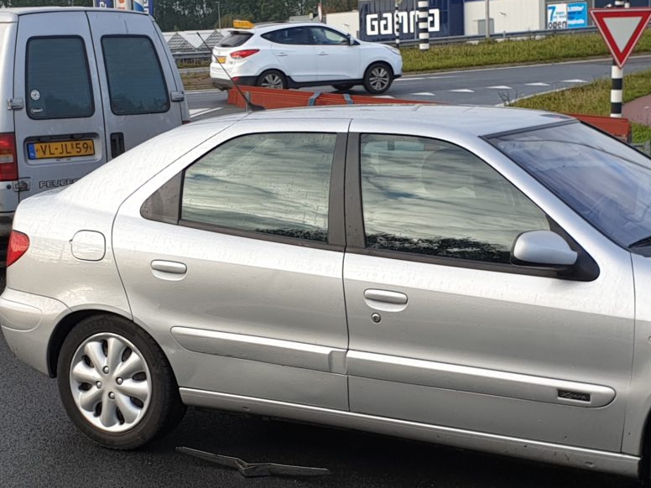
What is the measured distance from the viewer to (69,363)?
616cm

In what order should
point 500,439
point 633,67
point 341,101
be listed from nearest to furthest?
point 500,439, point 341,101, point 633,67

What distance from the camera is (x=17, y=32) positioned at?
10031 millimetres

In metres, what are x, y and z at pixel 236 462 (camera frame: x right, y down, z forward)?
(-0.39, 0.96, 5.84)

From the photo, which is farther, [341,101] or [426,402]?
[341,101]

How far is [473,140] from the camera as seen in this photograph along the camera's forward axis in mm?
5332

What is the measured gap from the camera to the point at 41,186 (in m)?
10.2

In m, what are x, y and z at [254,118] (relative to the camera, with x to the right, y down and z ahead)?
(-0.32, -0.56, 5.98)

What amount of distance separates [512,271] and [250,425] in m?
1.97

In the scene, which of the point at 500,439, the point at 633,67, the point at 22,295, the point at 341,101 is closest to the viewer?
the point at 500,439

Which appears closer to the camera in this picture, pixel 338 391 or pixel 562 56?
pixel 338 391

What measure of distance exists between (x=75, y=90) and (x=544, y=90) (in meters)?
17.6

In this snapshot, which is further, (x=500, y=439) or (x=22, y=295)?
(x=22, y=295)

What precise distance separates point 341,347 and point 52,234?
1662 millimetres

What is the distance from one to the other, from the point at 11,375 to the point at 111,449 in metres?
1.69

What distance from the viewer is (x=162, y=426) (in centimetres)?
596

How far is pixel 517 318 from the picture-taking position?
194 inches

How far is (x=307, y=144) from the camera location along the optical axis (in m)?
5.68

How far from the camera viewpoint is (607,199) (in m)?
5.31

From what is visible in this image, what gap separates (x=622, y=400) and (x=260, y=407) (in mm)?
1631

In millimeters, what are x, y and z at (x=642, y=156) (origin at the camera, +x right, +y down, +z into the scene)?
(1444, -399, 6149)

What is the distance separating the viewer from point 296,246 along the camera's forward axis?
18.1 feet

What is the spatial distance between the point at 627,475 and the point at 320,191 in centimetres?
168
